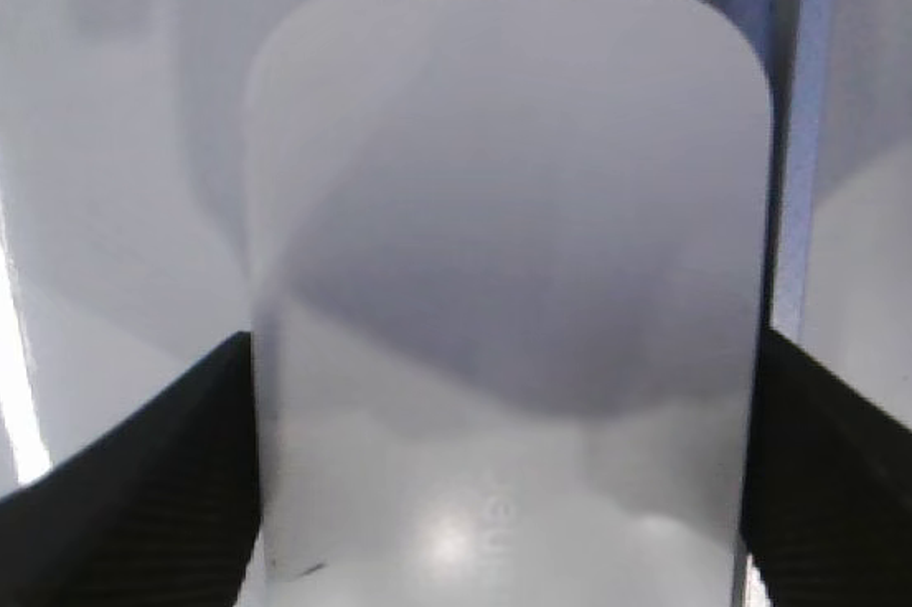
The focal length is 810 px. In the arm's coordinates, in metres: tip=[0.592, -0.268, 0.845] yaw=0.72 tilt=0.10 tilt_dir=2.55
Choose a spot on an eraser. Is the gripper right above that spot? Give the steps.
Eraser: at (502, 223)
Going straight down, the gripper lands at: (497, 379)
Gap right in the image ≈ 0.001 m
Gap up in the image ≈ 0.030 m
Image right, in the arm's axes = (cos(yaw), sin(yaw)) = (cos(0.72), sin(0.72)) = (0.752, 0.659)
Image up, in the arm's axes = (-sin(yaw), cos(yaw)) = (-0.659, 0.752)
Move = gap right × image right + gap up × image up = 0.001 × (0.752, 0.659) + 0.030 × (-0.659, 0.752) = (-0.019, 0.023) m
Goal = tip + move = (0.592, -0.268) + (-0.019, 0.023) = (0.573, -0.245) m
Distance to move = √((-0.019)² + 0.023²) = 0.030 m
Lined up (within 0.02 m)? 0.030 ≥ 0.02, so no
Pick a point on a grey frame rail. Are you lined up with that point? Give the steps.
Grey frame rail: at (810, 91)
Going straight down, the gripper lands at: (497, 379)
Gap right in the image ≈ 0.049 m
Gap up in the image ≈ 0.039 m
Image right, in the arm's axes = (cos(yaw), sin(yaw)) = (cos(0.72), sin(0.72)) = (0.752, 0.659)
Image up, in the arm's axes = (-sin(yaw), cos(yaw)) = (-0.659, 0.752)
Move = gap right × image right + gap up × image up = 0.049 × (0.752, 0.659) + 0.039 × (-0.659, 0.752) = (0.011, 0.062) m
Goal = tip + move = (0.592, -0.268) + (0.011, 0.062) = (0.603, -0.206) m
Distance to move = √(0.011² + 0.062²) = 0.063 m
Lined up (within 0.02 m)? 0.063 ≥ 0.02, so no
